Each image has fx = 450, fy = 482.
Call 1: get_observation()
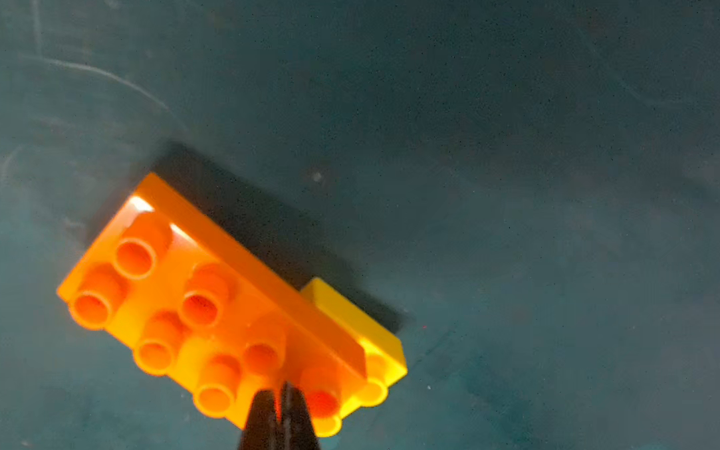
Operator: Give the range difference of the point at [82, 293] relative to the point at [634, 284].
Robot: -0.061 metres
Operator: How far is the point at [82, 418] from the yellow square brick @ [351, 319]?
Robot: 0.094 metres
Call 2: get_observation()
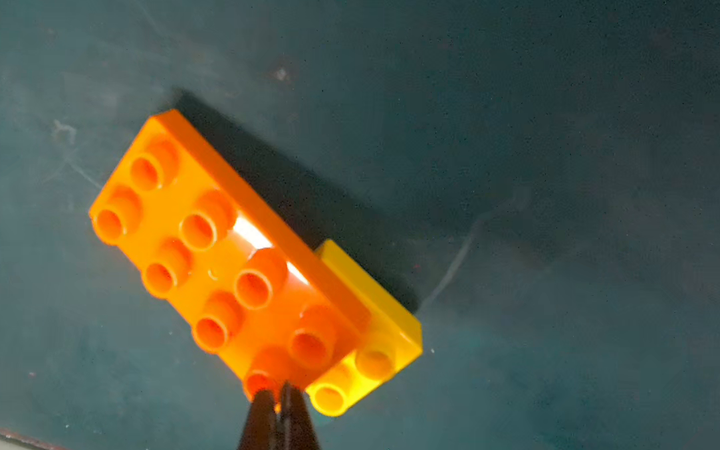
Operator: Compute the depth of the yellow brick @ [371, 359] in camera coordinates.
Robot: 0.106 metres
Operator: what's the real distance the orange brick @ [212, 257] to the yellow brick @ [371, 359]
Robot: 0.041 metres
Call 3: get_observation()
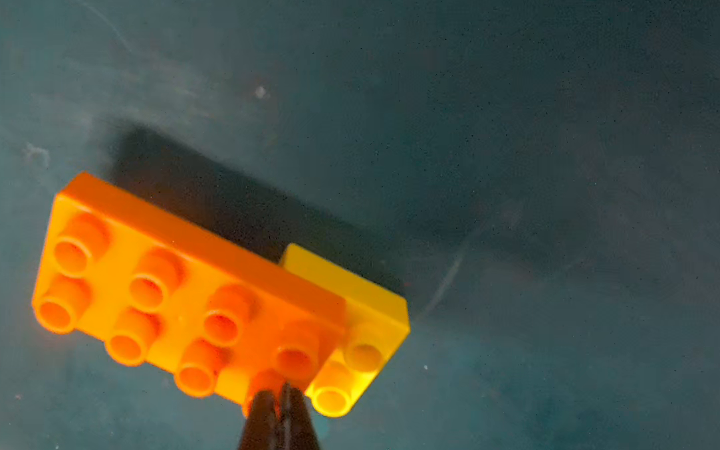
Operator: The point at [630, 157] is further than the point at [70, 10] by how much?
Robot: 0.024 metres
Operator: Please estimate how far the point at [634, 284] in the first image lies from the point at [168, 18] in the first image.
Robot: 0.134 metres
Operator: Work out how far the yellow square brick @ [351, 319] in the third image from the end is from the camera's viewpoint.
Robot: 0.114 metres
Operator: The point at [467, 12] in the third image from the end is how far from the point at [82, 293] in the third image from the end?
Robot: 0.091 metres
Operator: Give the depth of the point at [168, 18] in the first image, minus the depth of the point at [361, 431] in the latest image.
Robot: -0.064 metres
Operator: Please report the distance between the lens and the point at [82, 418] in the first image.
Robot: 0.133 metres
